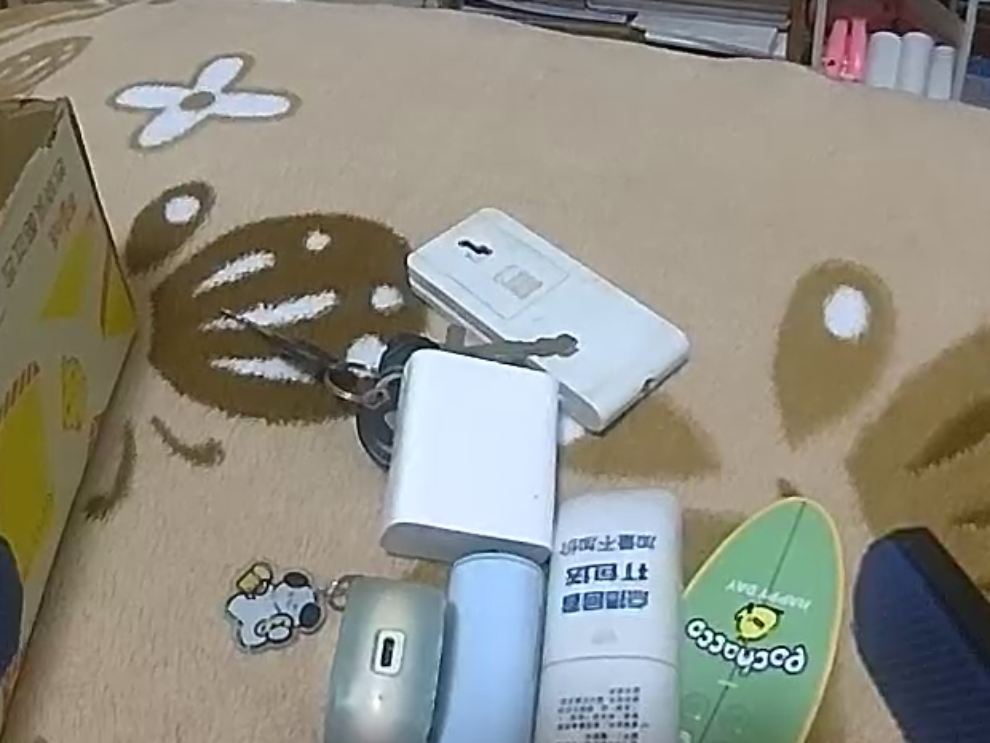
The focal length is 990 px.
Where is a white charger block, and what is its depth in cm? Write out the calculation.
Pixel: (470, 452)
Edges: (393, 450), (558, 469)
Span in the image = √((558 − 393)² + (469 − 450)²) = 166 px
True span ≈ 5.2 cm
Distance = focal length × true span / span in the image = 990 × 5.2 / 166 = 31.0 cm
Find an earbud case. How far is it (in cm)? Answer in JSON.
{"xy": [382, 676], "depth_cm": 22.8}
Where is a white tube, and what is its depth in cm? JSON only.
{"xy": [602, 708], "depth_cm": 24.2}
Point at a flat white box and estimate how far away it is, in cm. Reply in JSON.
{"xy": [546, 317], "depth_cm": 35.7}
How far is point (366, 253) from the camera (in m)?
0.411
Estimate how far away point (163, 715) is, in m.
0.267
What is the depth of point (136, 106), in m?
0.522
